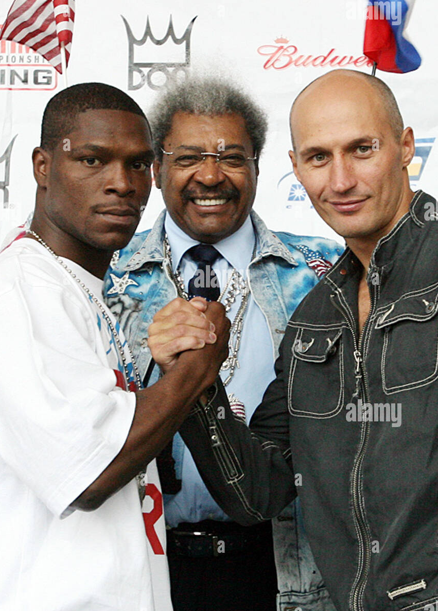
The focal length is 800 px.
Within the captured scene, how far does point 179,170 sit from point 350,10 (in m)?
0.91

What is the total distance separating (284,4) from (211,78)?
0.41m

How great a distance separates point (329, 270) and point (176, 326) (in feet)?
1.91

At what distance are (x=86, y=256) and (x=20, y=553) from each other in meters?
0.70

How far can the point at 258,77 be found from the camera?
305cm

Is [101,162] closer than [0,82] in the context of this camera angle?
Yes

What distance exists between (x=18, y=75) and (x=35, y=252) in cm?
148

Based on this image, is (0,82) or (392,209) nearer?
(392,209)

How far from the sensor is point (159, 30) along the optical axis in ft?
9.99

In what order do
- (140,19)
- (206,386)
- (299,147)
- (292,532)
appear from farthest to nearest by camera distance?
(140,19), (292,532), (299,147), (206,386)

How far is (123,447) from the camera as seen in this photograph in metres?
1.56

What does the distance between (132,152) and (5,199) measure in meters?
1.26

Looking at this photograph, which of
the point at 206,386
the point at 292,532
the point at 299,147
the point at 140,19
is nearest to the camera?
the point at 206,386

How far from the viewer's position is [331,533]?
6.65 ft

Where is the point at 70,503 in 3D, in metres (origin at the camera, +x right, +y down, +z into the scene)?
(-0.29, 0.38, 1.54)

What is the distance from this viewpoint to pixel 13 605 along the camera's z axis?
1.63 metres

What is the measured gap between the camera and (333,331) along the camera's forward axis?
2151 mm

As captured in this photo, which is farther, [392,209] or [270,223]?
[270,223]

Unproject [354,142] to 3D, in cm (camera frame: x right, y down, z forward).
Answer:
(36, -43, 209)

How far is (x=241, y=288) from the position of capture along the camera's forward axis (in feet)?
9.60

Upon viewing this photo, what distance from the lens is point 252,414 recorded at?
2.36 meters

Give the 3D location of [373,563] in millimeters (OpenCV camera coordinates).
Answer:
(364, 607, 1882)

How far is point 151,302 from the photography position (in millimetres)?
2876
